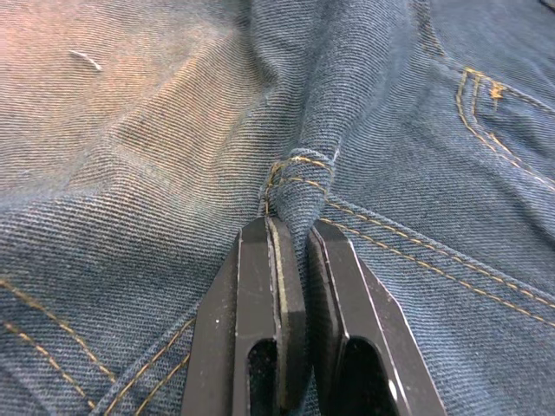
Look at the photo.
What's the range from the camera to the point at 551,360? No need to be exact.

Approximately 9 centimeters.

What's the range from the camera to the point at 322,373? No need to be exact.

Approximately 7 centimeters.

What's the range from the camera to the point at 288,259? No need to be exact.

Approximately 7 centimeters.

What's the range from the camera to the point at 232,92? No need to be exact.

Approximately 12 centimeters.

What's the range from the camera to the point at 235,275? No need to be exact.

Approximately 7 centimeters.

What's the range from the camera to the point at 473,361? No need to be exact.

Approximately 9 centimeters.

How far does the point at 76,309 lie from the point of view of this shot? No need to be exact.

Approximately 8 centimeters.

